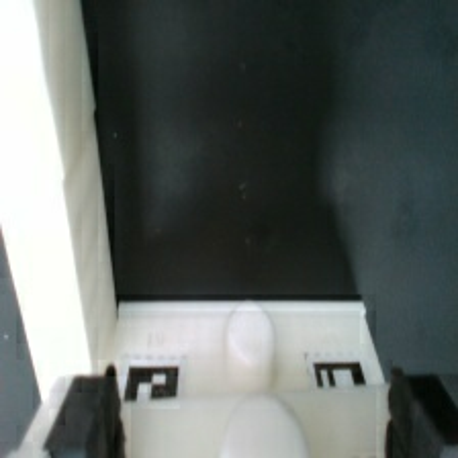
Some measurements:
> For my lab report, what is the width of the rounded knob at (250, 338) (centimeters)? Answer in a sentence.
From the image, the width of the rounded knob at (250, 338) is estimated at 1.6 centimeters.
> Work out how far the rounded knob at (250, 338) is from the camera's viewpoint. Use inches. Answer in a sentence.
The rounded knob at (250, 338) lies at roughly 4.3 inches from the camera.
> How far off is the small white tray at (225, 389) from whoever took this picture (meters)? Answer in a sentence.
Measured from the camera, the small white tray at (225, 389) is 0.111 meters away.
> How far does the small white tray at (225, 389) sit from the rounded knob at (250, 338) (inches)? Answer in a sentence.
Taking depth into account, the rounded knob at (250, 338) and the small white tray at (225, 389) are 0.5 inches apart.
